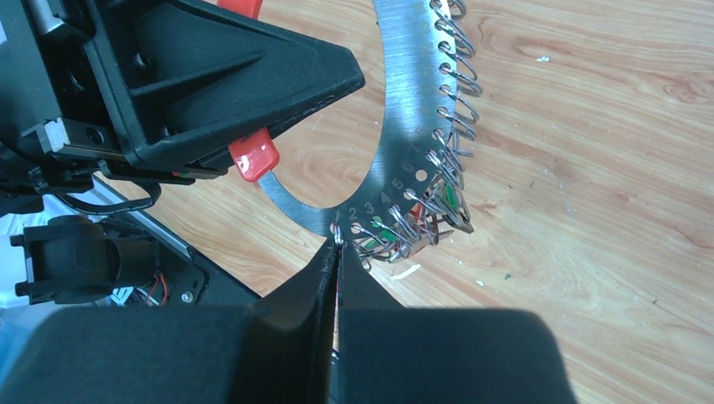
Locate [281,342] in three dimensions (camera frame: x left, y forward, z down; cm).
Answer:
(0.9, 4.4, 1.7)

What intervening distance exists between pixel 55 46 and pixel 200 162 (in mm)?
61

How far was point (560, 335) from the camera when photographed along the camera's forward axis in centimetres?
31.3

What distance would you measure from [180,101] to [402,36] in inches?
3.40

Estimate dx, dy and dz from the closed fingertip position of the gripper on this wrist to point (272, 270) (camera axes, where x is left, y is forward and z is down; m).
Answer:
(0.089, 0.273, 0.063)

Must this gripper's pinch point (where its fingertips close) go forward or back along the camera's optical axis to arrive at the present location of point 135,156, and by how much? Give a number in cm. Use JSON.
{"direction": "back", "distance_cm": 2.6}

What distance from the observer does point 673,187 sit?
0.295 metres

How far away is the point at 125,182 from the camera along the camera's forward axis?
0.524 m

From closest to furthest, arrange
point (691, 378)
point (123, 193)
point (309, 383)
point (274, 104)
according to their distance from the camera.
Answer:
point (309, 383) → point (274, 104) → point (691, 378) → point (123, 193)

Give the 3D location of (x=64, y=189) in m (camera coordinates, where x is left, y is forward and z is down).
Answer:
(0.128, 0.159, -0.004)

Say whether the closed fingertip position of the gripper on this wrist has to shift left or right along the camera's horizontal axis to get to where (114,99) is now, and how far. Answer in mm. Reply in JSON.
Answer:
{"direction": "left", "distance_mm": 77}

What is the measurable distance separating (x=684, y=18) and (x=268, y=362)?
0.425 m

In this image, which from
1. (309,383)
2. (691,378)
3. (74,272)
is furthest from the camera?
(74,272)

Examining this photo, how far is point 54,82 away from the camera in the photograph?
11.8 centimetres

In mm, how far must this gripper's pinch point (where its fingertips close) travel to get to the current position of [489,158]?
249

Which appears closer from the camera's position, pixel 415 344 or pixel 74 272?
pixel 415 344

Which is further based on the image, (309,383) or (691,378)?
(691,378)

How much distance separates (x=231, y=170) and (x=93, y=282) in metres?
0.187

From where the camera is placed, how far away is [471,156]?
0.353 metres

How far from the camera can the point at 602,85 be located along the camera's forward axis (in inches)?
12.59

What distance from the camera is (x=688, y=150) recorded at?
0.964 feet

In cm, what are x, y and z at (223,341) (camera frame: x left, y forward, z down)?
(1.2, 3.2, 1.3)

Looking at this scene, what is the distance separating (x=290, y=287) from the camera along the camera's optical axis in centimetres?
9.4

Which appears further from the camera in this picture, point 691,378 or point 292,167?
point 292,167

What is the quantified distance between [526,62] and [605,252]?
187 millimetres

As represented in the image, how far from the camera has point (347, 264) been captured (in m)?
0.113

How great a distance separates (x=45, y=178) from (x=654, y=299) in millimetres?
410
